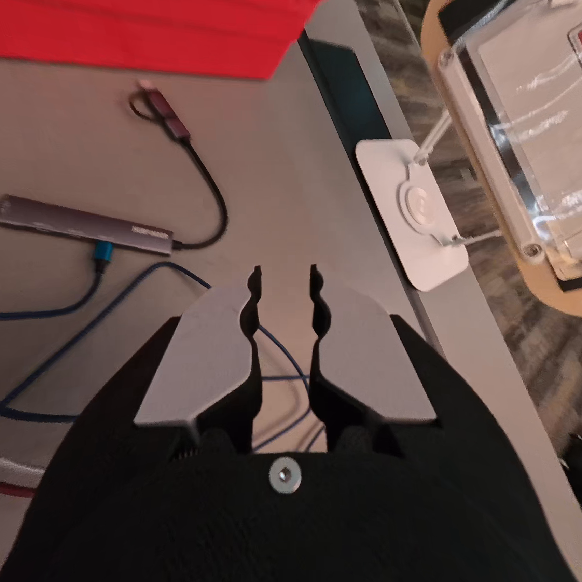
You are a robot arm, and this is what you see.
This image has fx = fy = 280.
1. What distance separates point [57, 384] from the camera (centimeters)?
About 17.8 centimeters from the camera.
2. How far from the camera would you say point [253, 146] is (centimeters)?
Estimated at 29.5 centimeters.
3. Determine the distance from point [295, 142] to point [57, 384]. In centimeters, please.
I'd say 32.3 centimeters.
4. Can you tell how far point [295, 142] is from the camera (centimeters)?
I'd estimate 32.7 centimeters.
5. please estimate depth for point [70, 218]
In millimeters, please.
Close to 193 millimeters.
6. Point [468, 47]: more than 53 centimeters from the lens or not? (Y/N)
N.
